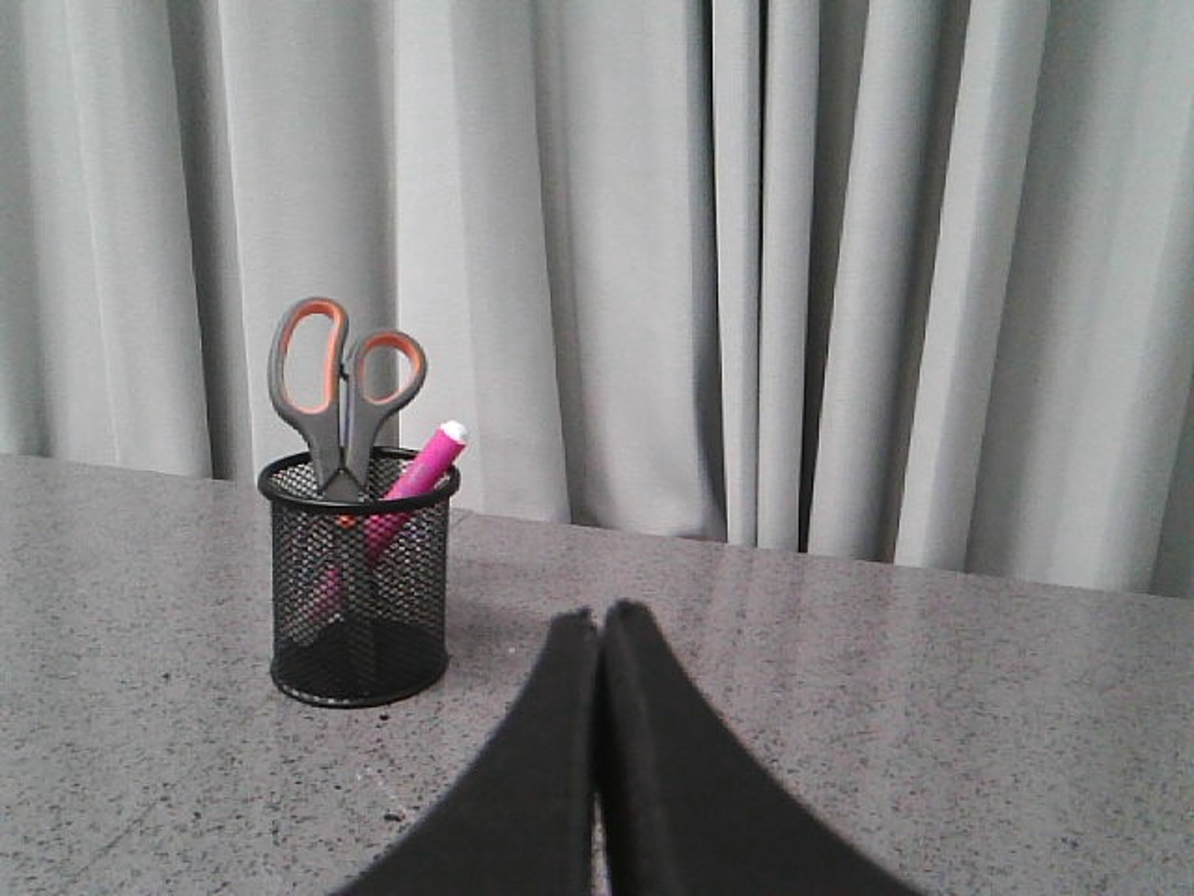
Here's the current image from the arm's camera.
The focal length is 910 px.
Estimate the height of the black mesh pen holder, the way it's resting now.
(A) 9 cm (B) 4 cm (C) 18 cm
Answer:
A
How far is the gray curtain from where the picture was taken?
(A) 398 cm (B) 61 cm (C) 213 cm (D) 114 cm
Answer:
B
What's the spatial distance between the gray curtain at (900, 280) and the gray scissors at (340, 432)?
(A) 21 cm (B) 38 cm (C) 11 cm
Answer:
B
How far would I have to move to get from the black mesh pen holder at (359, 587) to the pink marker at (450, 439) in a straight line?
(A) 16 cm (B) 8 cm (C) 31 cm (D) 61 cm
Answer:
B
